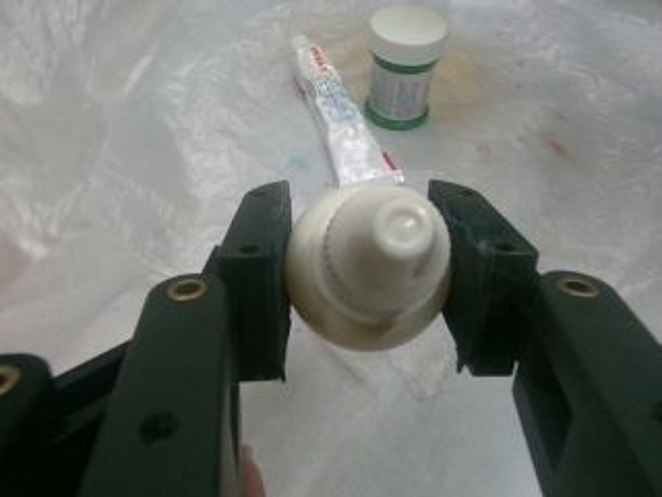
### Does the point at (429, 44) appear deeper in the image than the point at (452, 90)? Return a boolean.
False

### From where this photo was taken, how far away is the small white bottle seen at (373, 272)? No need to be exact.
8 centimeters

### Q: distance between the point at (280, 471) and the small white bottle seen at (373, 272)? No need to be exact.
11 centimeters

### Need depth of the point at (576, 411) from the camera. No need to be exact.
6 centimeters

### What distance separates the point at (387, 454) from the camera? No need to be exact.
16 centimeters

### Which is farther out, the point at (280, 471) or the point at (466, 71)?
The point at (466, 71)

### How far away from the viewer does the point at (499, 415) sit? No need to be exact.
17 centimeters

